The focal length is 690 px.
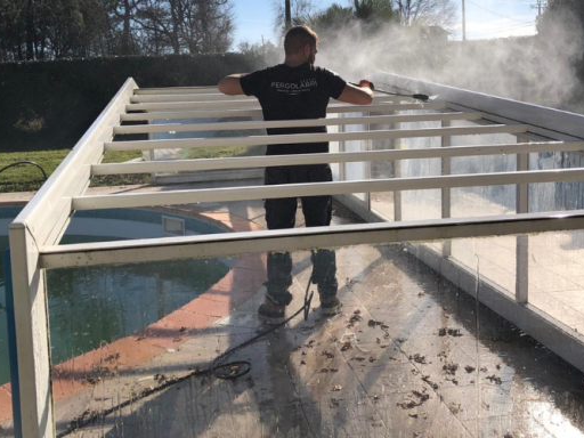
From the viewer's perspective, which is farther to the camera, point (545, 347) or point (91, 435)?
point (545, 347)

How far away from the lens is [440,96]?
4.86m

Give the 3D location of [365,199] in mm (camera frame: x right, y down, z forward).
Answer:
(736, -200, 6865)

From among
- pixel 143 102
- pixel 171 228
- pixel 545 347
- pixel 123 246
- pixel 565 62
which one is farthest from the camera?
pixel 565 62

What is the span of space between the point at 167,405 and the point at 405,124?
5535 mm

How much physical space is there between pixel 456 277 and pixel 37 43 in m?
23.2

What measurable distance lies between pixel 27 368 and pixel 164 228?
6713mm

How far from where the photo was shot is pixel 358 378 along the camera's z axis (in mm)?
1659

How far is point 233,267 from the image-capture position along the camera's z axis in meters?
1.61

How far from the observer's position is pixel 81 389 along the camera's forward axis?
1.51m

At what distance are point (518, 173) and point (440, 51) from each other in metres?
14.6

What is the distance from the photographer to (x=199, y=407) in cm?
160

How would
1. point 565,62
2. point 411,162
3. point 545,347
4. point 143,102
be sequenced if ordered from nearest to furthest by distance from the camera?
point 545,347
point 143,102
point 411,162
point 565,62

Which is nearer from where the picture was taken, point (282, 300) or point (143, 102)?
point (282, 300)

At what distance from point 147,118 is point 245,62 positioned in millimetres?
15522

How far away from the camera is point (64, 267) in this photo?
1.50 m

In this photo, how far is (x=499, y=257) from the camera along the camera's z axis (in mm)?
2168

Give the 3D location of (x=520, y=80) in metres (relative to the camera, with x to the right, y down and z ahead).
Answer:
(4.45, -2.70, 13.27)

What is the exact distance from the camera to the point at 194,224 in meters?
7.85

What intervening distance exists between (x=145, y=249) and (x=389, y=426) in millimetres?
723

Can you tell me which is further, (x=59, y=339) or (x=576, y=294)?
(x=576, y=294)

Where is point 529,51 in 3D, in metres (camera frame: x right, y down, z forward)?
(4.79, -3.36, 13.70)

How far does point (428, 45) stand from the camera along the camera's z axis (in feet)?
55.1
